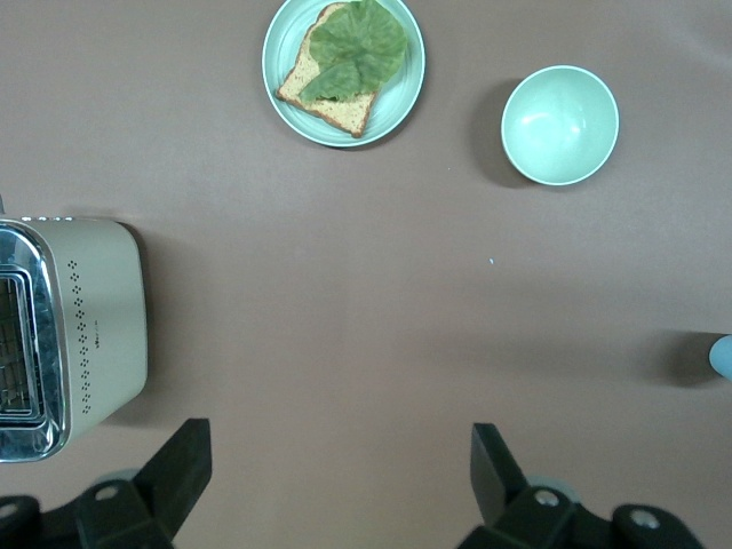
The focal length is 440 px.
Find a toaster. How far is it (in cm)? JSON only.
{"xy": [72, 296], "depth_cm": 45.7}
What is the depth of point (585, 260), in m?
0.581
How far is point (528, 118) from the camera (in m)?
0.550
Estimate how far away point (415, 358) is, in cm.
60.6
